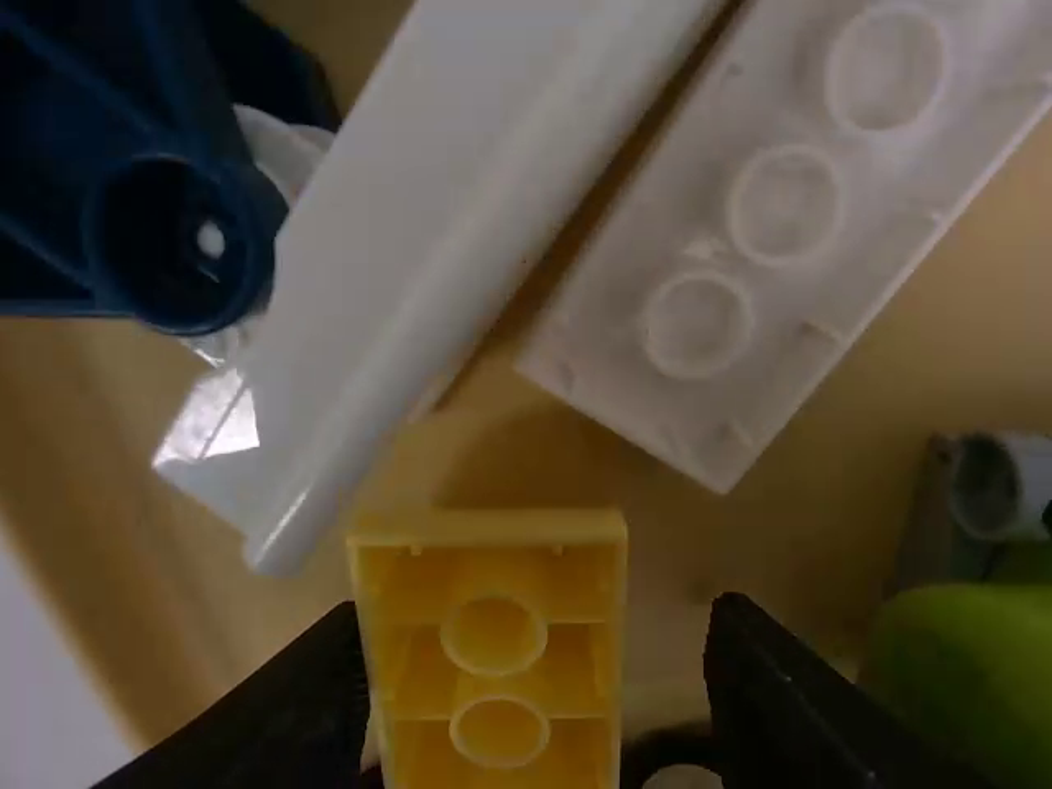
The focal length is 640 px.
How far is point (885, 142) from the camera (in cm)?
7.0
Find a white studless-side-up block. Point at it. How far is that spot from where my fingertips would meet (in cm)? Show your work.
Where the fingertips would meet: at (543, 633), depth ≈ 9.5 cm
White studless-side-up block: at (842, 130), depth ≈ 6.9 cm
Forward = object depth − fingertip depth = 6.9 − 9.5 = -2.6 cm
Right of the fingertips ≈ 3.2 cm
Down from the fingertips ≈ -6.4 cm
Distance = √(forward² + right² + down²) = √((-2.6)² + 3.2² + (-6.4)²) = 7.6 cm
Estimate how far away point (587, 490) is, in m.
0.099
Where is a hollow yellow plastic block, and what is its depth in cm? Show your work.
Position in the image: (490, 612)
Opposite edges: (365, 649), (620, 649)
Size in the image = 620 − 365 = 255 px
True size ≈ 3.2 cm
Distance = focal length × true size ÷ size in the image = 640 × 3.2 ÷ 255 = 8.0 cm
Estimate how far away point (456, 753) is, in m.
0.090
